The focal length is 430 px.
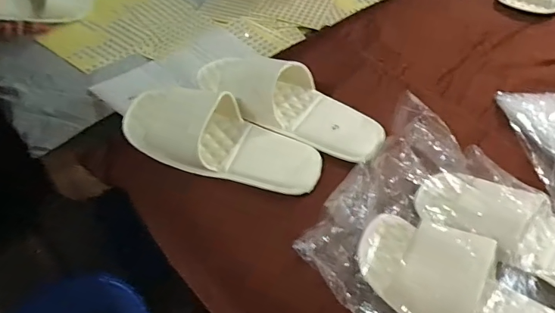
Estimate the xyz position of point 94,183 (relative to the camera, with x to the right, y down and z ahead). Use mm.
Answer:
(-257, 38, 604)

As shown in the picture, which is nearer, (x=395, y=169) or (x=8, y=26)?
(x=395, y=169)

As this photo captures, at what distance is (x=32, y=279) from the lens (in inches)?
31.44

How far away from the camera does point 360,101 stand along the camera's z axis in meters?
0.598

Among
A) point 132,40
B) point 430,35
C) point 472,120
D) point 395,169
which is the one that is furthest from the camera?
point 132,40

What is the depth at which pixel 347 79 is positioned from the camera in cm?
61.7

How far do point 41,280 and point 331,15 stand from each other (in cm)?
77.7

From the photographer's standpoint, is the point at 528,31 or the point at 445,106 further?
the point at 528,31

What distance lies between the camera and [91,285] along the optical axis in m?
0.880

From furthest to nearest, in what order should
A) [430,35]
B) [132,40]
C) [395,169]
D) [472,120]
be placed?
1. [132,40]
2. [430,35]
3. [472,120]
4. [395,169]

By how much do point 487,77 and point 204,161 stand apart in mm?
445

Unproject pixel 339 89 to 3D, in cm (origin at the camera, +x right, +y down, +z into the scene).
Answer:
(8.7, -9.4, 60.4)

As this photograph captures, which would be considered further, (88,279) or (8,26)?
(88,279)

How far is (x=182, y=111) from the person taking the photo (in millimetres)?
515

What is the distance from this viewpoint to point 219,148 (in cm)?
52.3

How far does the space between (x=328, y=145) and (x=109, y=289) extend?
2.063ft

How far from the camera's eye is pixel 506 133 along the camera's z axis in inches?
22.37

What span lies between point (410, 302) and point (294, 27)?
628 mm

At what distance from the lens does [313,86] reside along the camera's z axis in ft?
1.943

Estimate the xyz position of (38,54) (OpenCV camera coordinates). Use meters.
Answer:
(-0.396, -0.169, 0.711)

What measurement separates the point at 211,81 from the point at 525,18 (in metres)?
0.555

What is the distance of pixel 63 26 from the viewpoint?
0.779m

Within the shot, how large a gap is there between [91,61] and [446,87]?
595 mm
